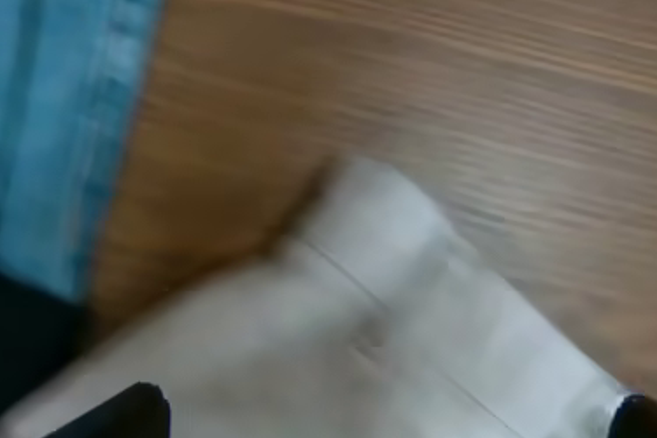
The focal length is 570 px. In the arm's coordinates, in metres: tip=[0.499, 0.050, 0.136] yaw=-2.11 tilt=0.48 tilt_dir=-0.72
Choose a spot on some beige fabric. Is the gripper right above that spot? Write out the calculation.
Beige fabric: pixel (389, 403)
Spot straight below the gripper: (360, 302)
Gap right in the picture: about 0.012 m
Gap up in the picture: about -0.042 m
Picture right, in the arm's axes = (cos(yaw), sin(yaw)) = (cos(-2.11), sin(-2.11)) = (-0.513, -0.858)
Picture up, in the arm's axes = (-sin(yaw), cos(yaw)) = (0.858, -0.513)
Move = gap right * picture right + gap up * picture up = 0.012 * (-0.513, -0.858) + (-0.042) * (0.858, -0.513) = (-0.042, 0.011) m
Target = tip + move = (0.499, 0.050) + (-0.042, 0.011) = (0.457, 0.061) m
Distance to move = sqrt((-0.042)^2 + 0.011^2) = 0.043 m
Lined up (within 0.02 m)? 0.043 >= 0.02, so no
